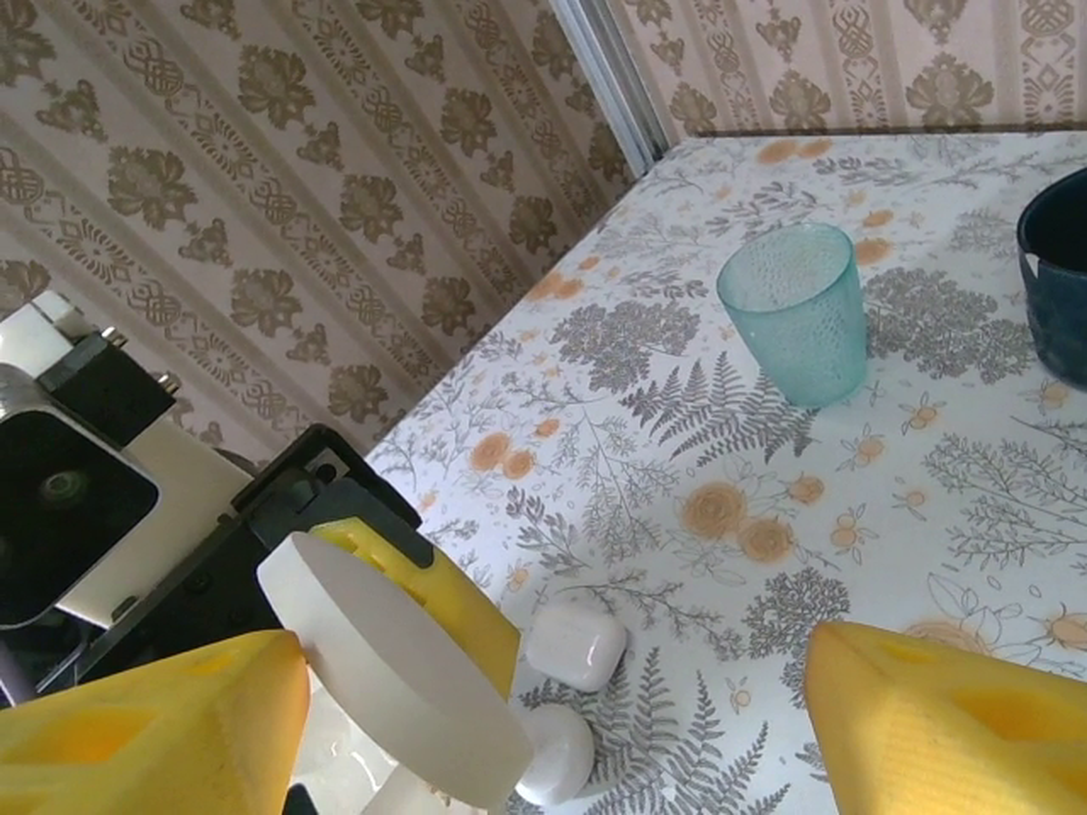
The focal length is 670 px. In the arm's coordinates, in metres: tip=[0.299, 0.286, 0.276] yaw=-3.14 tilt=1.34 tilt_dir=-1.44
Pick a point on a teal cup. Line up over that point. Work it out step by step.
Teal cup: at (790, 287)
Going straight down, the gripper lands: below the picture
Error right in the picture ≈ 0.072 m
Error up in the picture ≈ 0.302 m
Picture right, in the arm's axes = (cos(yaw), sin(yaw)) = (cos(-3.14), sin(-3.14)) = (-1.000, -0.002)
Picture up, in the arm's axes = (-sin(yaw), cos(yaw)) = (0.002, -1.000)
Move = error right × picture right + error up × picture up = 0.072 × (-1.000, -0.002) + 0.302 × (0.002, -1.000) = (-0.071, -0.302) m
Goal = tip + move = (0.299, 0.286) + (-0.071, -0.302) = (0.228, -0.016) m
Distance to move = √((-0.071)² + (-0.302)²) = 0.310 m
Lined up before moving (within 0.02 m)? 0.310 ≥ 0.02, so no
